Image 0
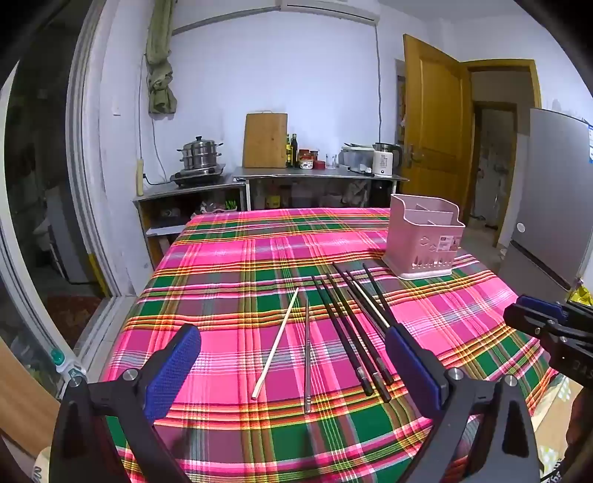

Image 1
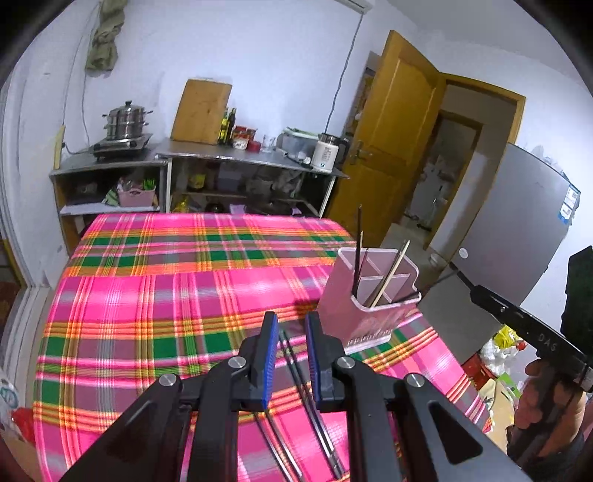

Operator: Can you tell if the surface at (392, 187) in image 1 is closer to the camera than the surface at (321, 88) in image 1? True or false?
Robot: False
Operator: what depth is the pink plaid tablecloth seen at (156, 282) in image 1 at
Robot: Estimated at 35 cm.
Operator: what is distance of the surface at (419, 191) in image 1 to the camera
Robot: The surface at (419, 191) in image 1 sits about 329 cm away.
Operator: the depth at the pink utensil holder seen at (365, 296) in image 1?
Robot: Depth: 35 cm.
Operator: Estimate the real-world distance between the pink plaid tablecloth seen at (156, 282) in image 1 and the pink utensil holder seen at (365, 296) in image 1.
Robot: About 36 cm.
